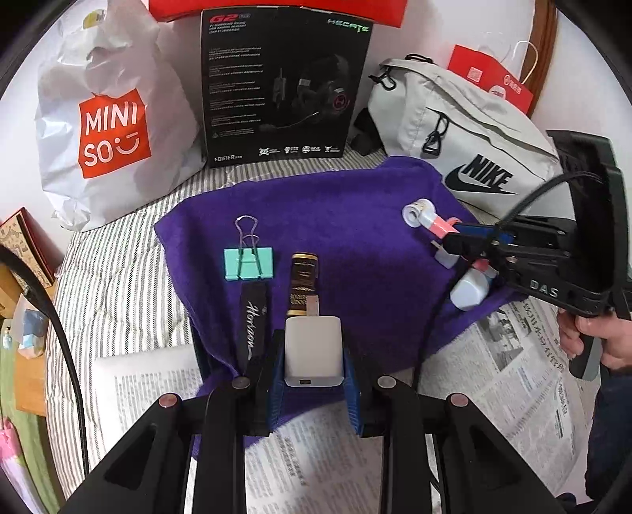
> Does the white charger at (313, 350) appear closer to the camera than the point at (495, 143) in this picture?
yes
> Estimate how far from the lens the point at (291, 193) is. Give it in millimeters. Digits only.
251
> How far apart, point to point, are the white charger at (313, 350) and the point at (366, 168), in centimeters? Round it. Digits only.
34
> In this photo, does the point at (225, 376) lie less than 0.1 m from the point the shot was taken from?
no
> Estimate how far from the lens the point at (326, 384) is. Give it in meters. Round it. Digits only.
0.10
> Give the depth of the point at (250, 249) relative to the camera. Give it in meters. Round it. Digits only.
0.20
